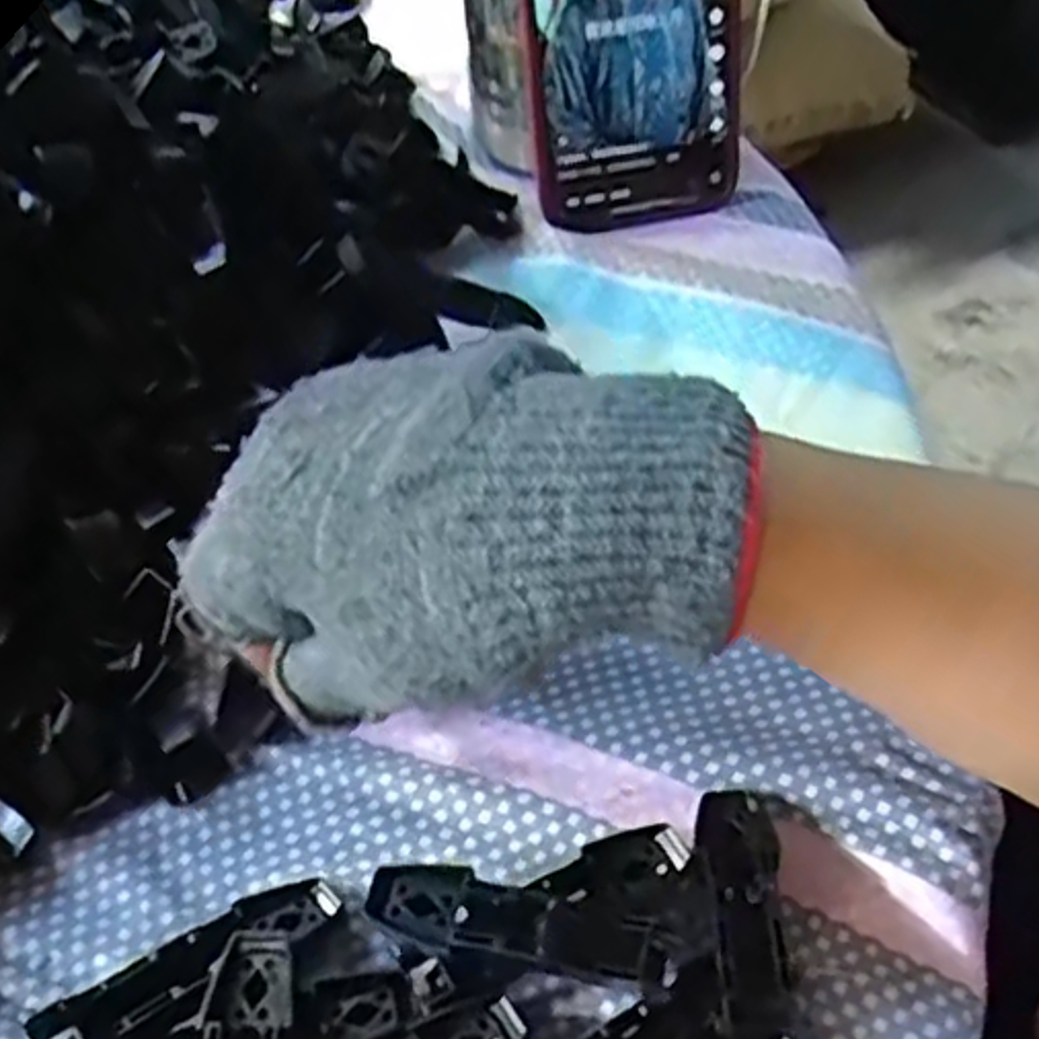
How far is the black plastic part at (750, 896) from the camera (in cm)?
25.6
